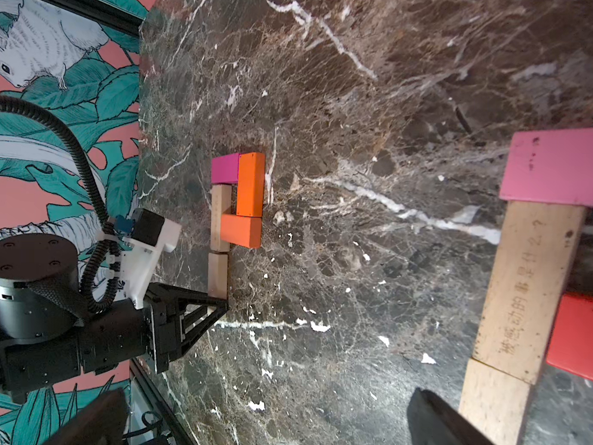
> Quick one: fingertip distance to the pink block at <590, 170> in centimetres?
15
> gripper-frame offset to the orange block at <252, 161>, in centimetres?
left 1; up 2; forward 23
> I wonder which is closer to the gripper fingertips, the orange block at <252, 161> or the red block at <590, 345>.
red block
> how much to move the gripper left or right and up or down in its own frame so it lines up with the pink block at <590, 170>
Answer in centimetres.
right 13; up 6
